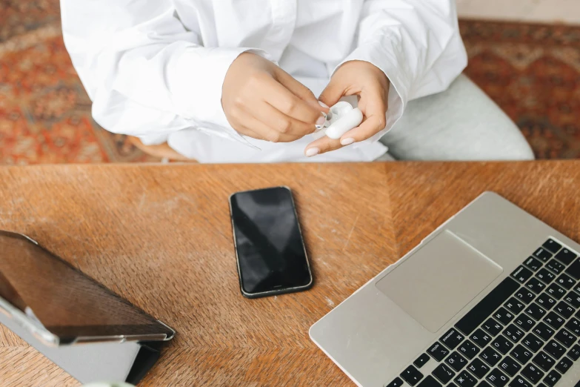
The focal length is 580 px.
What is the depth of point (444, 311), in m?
0.67
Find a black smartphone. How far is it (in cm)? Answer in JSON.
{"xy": [268, 243], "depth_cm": 73.2}
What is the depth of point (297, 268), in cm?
70.6
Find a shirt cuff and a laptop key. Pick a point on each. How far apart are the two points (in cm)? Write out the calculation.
Shirt cuff: at (392, 70), depth ≈ 81.3 cm
Laptop key: at (487, 306), depth ≈ 67.0 cm
Gap in the image plane ≈ 31.5 cm
Depth gap = 81.3 - 67.0 = 14.3 cm
Straight-line distance = √(gap in the image plane² + depth gap²) = √(31.5² + 14.3²) = 34.6 cm
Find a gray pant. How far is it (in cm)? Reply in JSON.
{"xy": [455, 129], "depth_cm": 98.7}
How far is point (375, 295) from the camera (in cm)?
68.3
